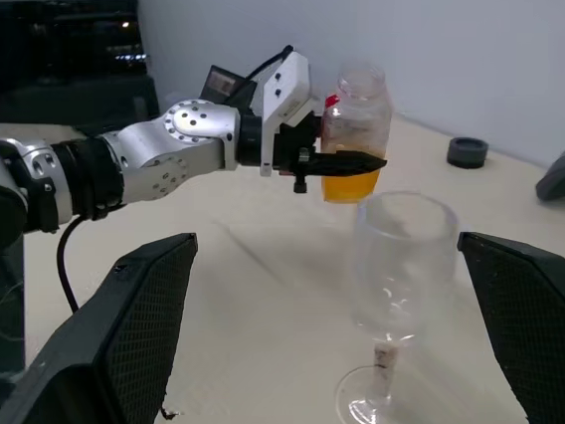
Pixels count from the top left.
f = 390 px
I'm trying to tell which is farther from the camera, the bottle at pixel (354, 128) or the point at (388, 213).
The bottle at pixel (354, 128).
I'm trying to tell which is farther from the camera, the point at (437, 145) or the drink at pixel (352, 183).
The point at (437, 145).
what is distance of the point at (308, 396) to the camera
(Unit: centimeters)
Close to 31.2 cm.
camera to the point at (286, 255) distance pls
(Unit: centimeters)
46.5 cm or so.
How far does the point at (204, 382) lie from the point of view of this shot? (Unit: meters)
About 0.326 m from the camera.
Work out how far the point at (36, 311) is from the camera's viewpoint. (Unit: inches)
About 15.7 in from the camera.
